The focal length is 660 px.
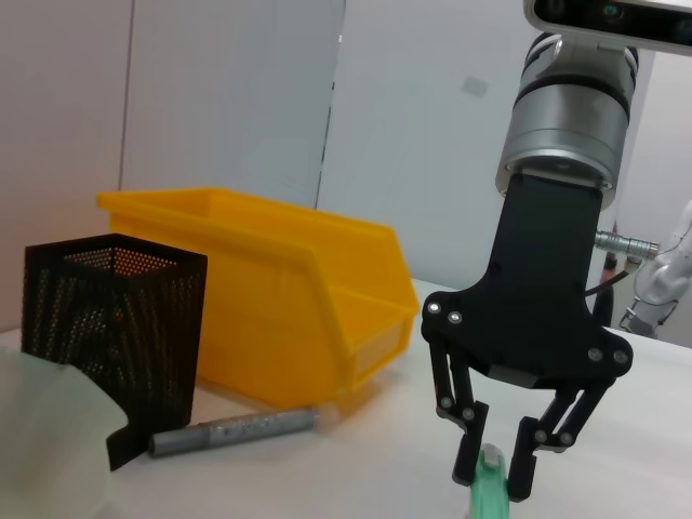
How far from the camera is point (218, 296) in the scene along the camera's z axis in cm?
45.9

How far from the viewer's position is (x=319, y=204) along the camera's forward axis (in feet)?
3.178

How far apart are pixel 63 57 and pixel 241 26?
0.243 m

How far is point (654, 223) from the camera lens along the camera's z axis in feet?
7.635

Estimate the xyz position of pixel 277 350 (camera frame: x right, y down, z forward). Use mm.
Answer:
(-42, 60, 447)

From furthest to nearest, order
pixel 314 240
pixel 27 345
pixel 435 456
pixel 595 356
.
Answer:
1. pixel 314 240
2. pixel 435 456
3. pixel 27 345
4. pixel 595 356

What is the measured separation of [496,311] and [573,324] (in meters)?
0.031

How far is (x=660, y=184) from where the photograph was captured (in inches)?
90.67

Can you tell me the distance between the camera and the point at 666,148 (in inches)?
89.68

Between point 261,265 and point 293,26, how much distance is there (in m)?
0.466

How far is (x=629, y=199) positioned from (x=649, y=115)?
0.293 metres

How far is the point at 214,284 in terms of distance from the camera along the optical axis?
18.06 inches

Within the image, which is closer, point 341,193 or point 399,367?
point 399,367

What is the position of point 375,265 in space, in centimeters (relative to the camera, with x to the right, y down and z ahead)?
(3.0, 0.3, 53.9)

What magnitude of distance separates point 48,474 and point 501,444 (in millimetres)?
293

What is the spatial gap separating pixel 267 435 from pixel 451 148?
575mm

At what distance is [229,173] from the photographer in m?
0.752

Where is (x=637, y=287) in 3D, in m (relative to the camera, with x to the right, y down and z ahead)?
(0.890, 0.074, 1.986)

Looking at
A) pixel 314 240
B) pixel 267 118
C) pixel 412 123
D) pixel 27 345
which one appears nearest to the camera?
pixel 27 345

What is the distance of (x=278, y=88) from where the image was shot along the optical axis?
0.804 m

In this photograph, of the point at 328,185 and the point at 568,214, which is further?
the point at 328,185

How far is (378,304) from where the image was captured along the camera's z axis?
53.9 cm
